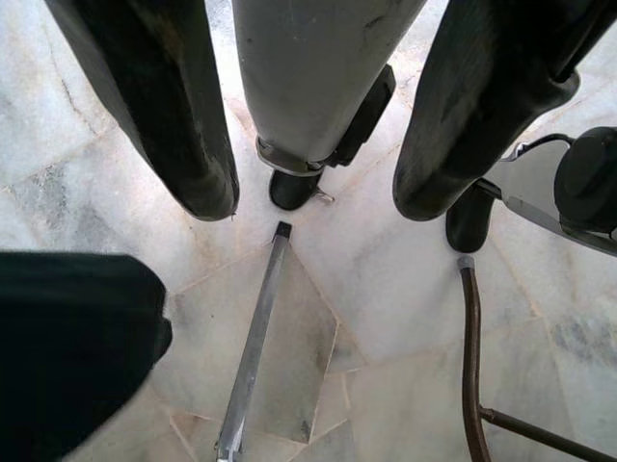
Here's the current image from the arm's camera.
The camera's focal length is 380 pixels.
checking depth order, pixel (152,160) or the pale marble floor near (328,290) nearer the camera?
pixel (152,160)
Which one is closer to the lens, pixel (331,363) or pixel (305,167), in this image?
pixel (305,167)
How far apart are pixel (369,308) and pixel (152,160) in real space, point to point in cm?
57
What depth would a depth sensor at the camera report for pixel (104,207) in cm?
60
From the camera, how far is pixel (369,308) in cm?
62
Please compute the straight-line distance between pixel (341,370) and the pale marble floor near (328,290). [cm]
13
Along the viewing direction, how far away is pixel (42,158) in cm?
59
